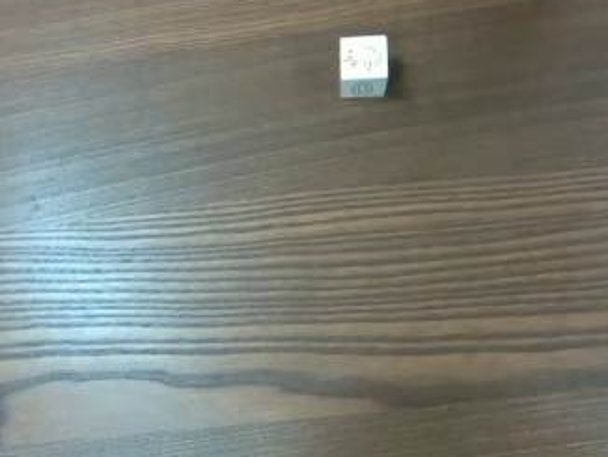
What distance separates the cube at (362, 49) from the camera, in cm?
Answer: I'd say 38.3 cm.
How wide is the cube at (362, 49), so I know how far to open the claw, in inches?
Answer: Approximately 1.2 in.
